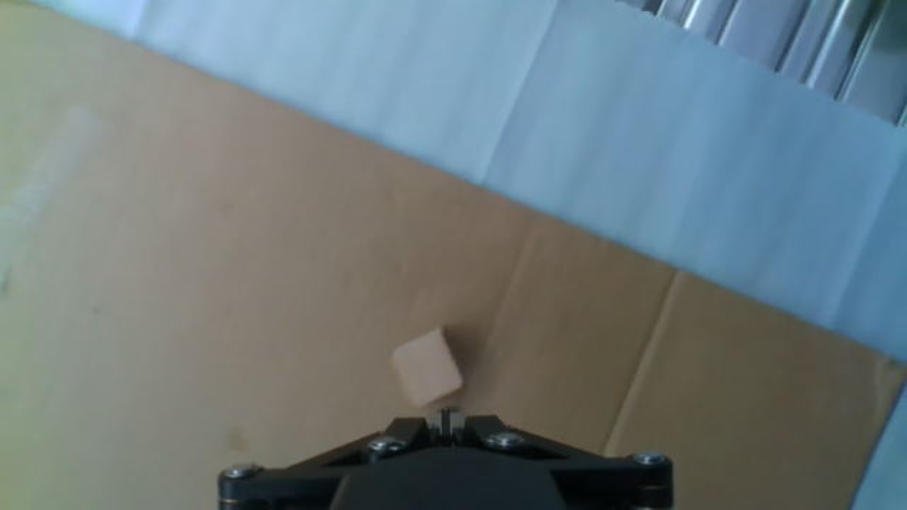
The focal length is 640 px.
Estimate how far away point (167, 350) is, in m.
0.360
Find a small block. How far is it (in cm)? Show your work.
Pixel: (423, 361)
Opposite edges: (414, 341), (439, 398)
Span in pixels = sqrt((439 - 414)^2 + (398 - 341)^2) = 62 px
True span: about 3.3 cm
Depth = focal length * true span / span in pixels = 640 * 3.3 / 62 = 34.1 cm
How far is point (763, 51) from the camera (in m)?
0.365
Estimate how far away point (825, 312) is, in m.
0.366
